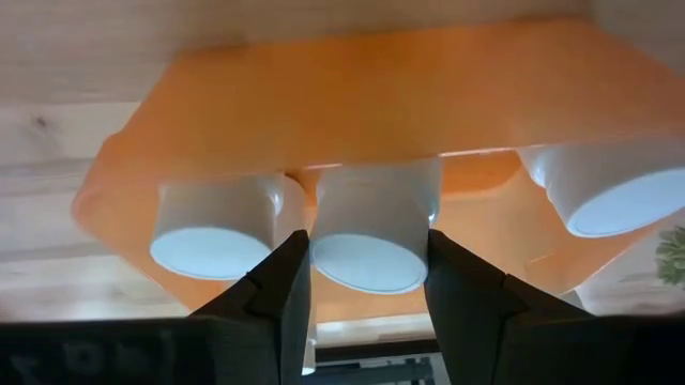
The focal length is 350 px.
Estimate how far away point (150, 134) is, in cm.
9.6
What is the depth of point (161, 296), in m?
0.31
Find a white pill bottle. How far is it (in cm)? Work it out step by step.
Pixel: (374, 224)
Edge pixels: (317, 213), (428, 229)
Size in the image = sqrt((428 - 317)^2 + (229 - 213)^2) = 112 px
Actual size ≈ 3.2 cm
Distance from the camera = focal length * actual size / size in the image = 350 * 3.2 / 112 = 10.0 cm
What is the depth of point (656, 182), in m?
0.09
